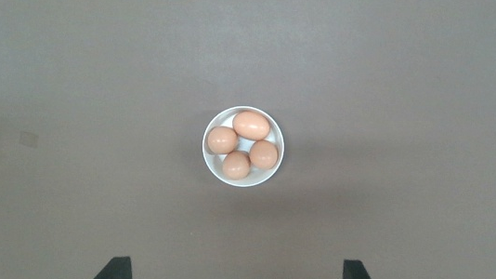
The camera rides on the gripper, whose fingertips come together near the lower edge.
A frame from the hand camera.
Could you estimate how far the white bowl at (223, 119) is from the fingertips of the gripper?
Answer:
397 mm
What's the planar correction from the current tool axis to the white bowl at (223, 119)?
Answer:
48 mm to the left and 42 mm up
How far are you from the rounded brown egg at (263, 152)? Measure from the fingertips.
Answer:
366 mm
